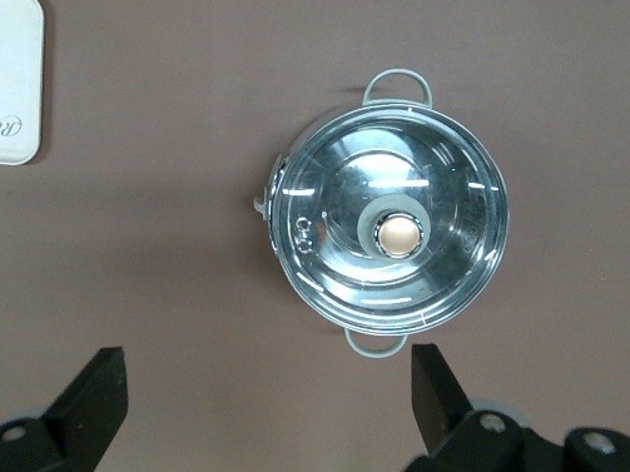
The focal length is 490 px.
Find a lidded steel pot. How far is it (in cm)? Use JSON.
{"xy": [392, 229], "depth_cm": 44.4}
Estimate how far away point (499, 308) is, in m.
0.64
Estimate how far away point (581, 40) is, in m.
0.60
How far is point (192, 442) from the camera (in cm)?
67.4
